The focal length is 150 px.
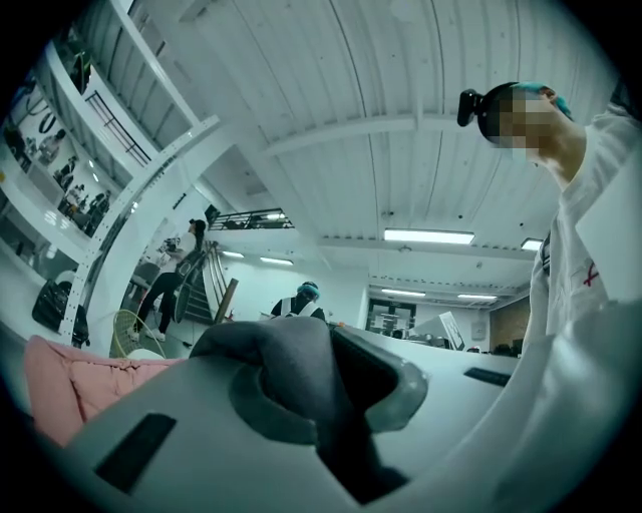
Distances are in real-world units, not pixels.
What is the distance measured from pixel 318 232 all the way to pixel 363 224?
98.4cm

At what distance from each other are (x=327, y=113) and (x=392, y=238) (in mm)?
1678

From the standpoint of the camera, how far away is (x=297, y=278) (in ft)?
13.832

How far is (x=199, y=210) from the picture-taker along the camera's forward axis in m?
2.803

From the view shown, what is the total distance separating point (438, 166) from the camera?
1.277m

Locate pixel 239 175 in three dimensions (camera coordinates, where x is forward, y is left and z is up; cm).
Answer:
(560.0, 354.8, 334.5)

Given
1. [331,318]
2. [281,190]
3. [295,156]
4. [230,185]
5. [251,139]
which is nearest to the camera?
[251,139]

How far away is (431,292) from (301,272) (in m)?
4.143

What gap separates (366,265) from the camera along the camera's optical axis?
12.610ft

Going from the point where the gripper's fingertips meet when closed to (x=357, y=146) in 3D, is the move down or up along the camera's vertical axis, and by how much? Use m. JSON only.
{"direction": "up", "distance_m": 1.209}

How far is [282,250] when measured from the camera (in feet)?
14.558

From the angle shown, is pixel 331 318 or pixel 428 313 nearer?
pixel 331 318

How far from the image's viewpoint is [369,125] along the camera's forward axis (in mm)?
1042

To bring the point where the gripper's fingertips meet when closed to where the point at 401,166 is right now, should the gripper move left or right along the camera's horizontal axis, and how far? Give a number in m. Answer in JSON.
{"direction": "right", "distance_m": 0.881}

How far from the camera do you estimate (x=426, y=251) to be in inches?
91.97

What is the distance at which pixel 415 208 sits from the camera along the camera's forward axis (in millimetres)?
1890

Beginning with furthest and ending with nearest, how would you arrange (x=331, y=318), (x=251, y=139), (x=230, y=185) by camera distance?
(x=230, y=185), (x=331, y=318), (x=251, y=139)

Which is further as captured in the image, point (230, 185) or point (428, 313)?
point (230, 185)

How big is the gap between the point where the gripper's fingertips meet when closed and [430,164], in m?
1.952

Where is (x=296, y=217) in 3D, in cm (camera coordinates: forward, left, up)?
(250.0, 43.7, 60.8)

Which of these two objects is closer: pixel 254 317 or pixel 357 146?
pixel 357 146

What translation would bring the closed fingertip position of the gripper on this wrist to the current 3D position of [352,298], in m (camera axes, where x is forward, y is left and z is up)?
(3.513, -0.738, -1.042)

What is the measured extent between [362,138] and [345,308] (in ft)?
11.022

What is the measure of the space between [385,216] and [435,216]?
750 millimetres

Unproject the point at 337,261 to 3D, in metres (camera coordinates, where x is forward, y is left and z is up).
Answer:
(4.122, -0.416, -0.196)

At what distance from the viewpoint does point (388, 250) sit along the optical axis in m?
2.650

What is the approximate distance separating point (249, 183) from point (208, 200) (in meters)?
2.329
